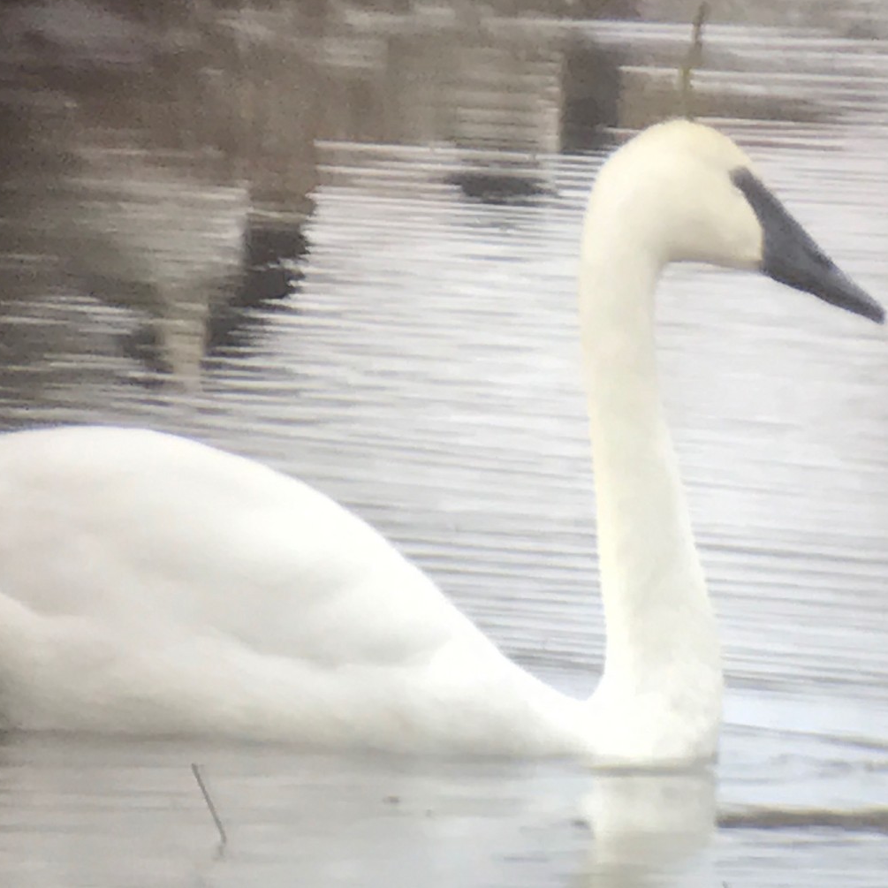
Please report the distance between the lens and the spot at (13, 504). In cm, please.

185.2 centimeters

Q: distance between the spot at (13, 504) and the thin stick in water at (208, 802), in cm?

24.2 centimeters

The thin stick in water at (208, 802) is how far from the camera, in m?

1.786 meters

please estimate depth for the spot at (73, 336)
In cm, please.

219.8 centimeters

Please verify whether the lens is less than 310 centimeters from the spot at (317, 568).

yep

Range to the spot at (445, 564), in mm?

2118 millimeters

